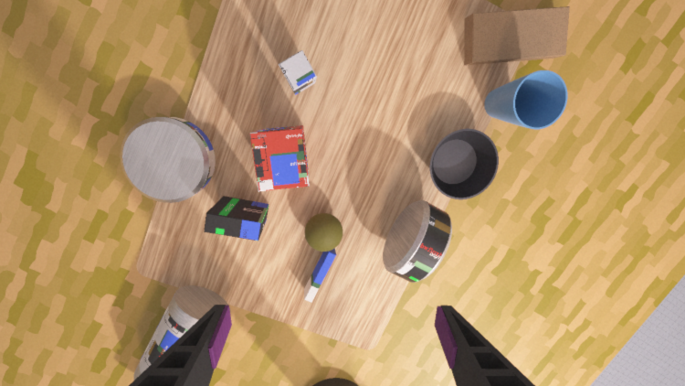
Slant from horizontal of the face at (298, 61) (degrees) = 0
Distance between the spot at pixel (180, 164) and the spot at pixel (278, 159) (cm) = 11.9
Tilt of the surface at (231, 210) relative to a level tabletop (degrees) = 90
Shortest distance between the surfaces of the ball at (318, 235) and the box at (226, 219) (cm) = 4.4
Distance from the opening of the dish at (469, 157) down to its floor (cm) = 2.6
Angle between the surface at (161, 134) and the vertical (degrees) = 90
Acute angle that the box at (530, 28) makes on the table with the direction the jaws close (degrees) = 5
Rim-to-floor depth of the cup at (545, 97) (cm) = 6.9
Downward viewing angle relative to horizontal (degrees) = 77
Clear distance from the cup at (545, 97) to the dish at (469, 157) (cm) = 2.1
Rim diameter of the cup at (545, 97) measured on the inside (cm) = 4.8
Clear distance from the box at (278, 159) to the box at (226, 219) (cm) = 3.3
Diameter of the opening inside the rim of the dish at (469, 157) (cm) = 7.1
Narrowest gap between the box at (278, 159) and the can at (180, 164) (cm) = 5.4
